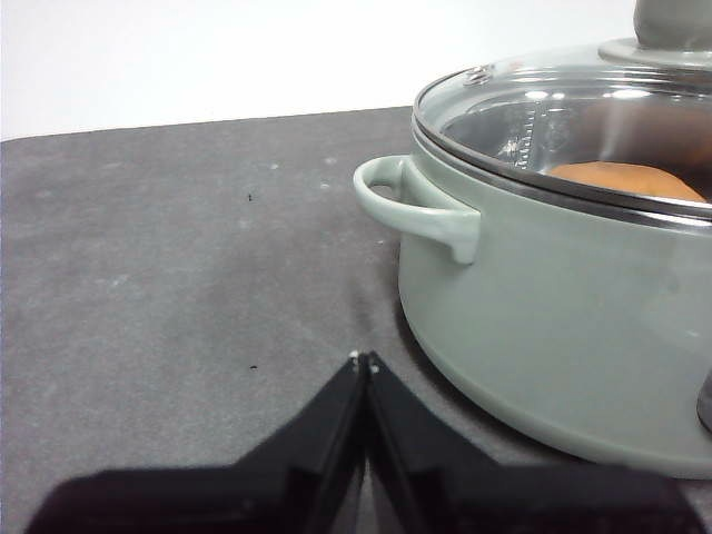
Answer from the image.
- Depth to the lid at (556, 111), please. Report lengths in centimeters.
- 32.7 cm
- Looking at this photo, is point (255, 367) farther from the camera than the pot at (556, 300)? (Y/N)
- Y
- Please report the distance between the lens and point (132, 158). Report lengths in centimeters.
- 61.2 cm
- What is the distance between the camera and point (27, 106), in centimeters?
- 68.6 cm
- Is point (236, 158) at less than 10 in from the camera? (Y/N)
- N
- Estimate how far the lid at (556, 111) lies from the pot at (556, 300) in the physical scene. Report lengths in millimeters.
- 184 mm
